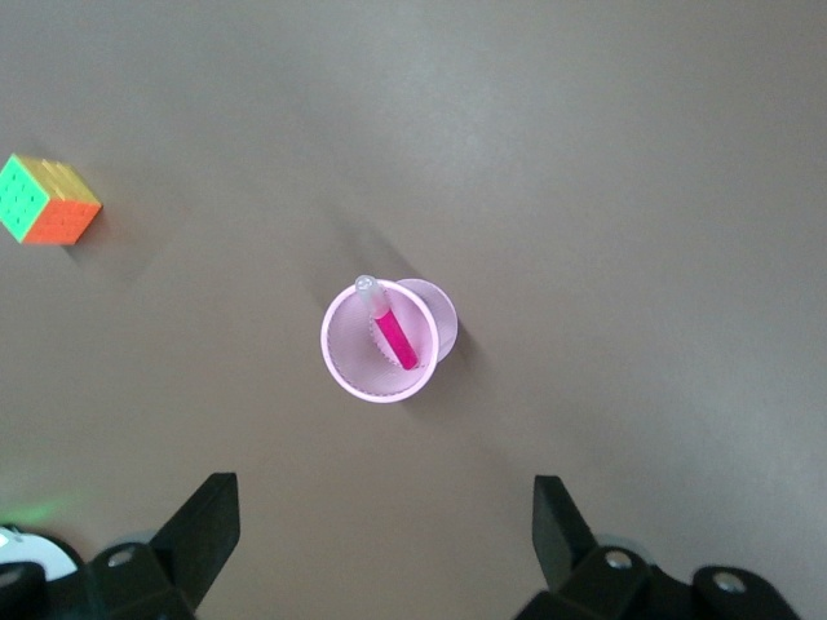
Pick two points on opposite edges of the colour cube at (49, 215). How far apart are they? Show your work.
Physical span ≈ 8.4 cm
Edges: (48, 245), (53, 162)
Apparent span = √((53 − 48)² + (245 − 162)²) = 83 px
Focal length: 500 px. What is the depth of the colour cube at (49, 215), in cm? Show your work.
Distance = focal length × physical span / apparent span = 500 × 8.4 / 83 = 50.6 cm
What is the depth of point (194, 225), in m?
0.498
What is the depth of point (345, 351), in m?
0.400
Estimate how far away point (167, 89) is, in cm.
48.8
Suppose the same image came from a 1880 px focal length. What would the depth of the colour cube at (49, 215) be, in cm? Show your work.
Distance = focal length × physical span / apparent span = 1880 × 8.4 / 83 = 190.3 cm
